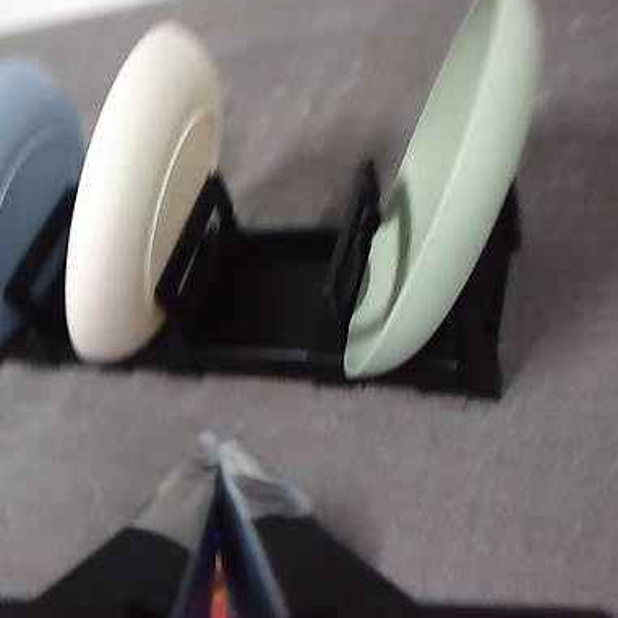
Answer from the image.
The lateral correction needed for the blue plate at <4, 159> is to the left.
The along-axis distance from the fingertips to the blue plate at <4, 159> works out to 12 inches.
